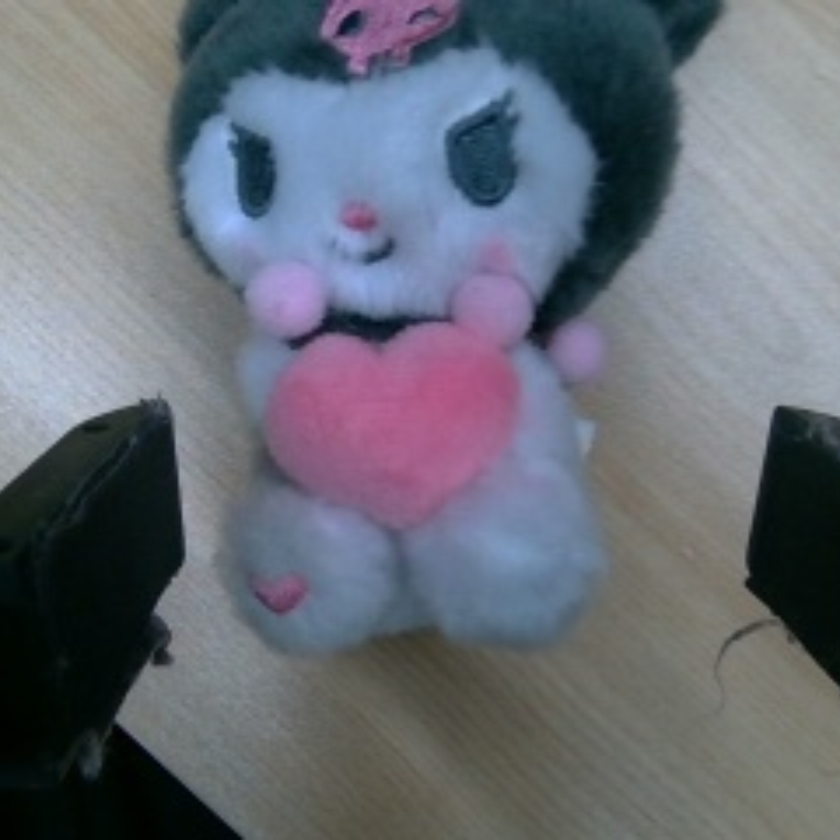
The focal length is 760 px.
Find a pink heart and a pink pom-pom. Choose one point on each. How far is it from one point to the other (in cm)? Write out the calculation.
Pink heart: pixel (390, 421), depth ≈ 9.3 cm
Pink pom-pom: pixel (285, 288), depth ≈ 10.1 cm
Gap across the image ≈ 2.2 cm
Depth gap = 10.1 − 9.3 = 0.8 cm
Total distance = √(gap across the image² + depth gap²) = √(2.2² + 0.8²) = 2.3 cm
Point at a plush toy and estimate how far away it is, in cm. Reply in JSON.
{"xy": [425, 141], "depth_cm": 9.5}
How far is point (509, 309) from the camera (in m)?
0.10
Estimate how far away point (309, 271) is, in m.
0.10
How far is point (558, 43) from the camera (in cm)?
9.3
